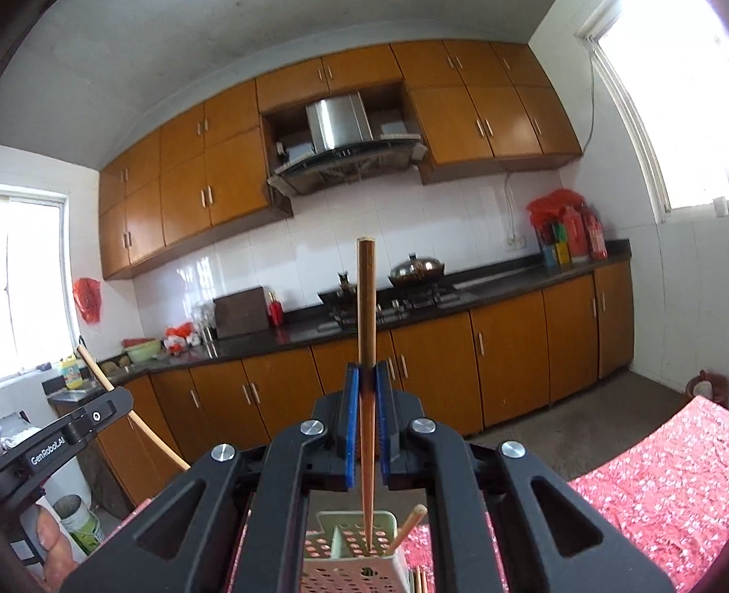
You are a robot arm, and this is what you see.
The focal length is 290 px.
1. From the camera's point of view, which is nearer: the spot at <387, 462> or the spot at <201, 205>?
The spot at <387, 462>.
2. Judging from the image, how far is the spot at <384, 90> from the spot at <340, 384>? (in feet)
Around 5.8 ft.
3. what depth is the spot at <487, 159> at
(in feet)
Around 4.7 ft.
